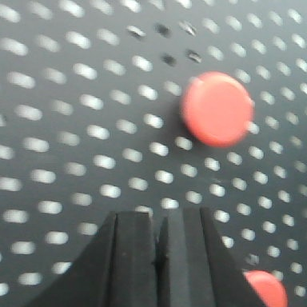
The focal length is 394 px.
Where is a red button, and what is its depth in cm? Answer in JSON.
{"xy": [218, 109], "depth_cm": 21.2}
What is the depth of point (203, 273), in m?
0.081
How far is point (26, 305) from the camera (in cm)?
6.7
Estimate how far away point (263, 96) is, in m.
0.247
